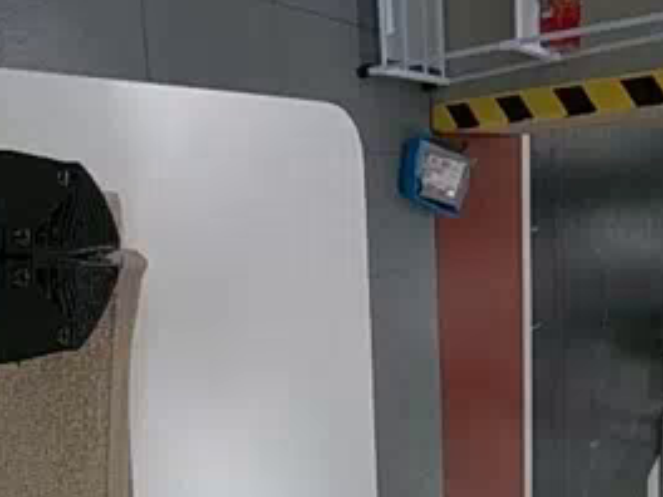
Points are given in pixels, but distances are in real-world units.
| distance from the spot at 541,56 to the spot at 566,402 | 243 centimetres |
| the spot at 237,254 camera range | 33 centimetres |
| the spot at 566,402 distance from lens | 334 centimetres |
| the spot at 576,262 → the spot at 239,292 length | 344 centimetres |
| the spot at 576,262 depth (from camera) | 340 centimetres |
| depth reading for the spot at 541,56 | 160 centimetres |
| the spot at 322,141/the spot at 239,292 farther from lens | The spot at 322,141 |
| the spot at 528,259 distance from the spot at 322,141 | 263 centimetres |
